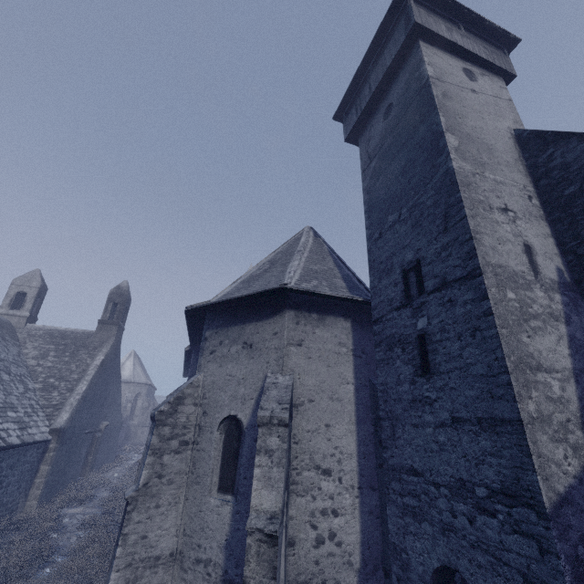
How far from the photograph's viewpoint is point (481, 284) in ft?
16.2

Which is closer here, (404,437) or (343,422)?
(404,437)

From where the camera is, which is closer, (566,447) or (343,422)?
(566,447)

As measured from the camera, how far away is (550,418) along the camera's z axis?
4.18 meters

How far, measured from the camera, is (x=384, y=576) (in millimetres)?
6488

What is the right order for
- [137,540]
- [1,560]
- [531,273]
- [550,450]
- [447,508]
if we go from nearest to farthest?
1. [550,450]
2. [447,508]
3. [531,273]
4. [137,540]
5. [1,560]

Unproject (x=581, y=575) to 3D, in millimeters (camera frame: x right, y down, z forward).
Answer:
(3370, 3296, 3396)

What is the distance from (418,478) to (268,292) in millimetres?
5343

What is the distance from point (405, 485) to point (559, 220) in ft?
21.0

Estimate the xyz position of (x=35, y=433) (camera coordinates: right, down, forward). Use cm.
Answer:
(-1021, 564, 1160)

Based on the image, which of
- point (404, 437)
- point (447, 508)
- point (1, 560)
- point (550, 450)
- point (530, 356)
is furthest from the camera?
point (1, 560)

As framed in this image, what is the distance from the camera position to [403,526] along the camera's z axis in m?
5.73

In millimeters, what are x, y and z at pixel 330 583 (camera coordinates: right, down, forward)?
(816, 6135, 6145)

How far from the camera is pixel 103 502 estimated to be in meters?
13.1

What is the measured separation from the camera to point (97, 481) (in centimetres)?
1789

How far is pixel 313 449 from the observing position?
7.02m

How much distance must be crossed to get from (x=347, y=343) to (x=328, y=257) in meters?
3.58

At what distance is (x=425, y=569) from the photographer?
201 inches

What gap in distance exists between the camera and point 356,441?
7406 millimetres

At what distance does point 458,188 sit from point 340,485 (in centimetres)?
706

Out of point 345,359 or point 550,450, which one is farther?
point 345,359

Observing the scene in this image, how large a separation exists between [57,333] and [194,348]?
448 inches

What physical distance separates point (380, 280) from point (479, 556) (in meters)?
5.53
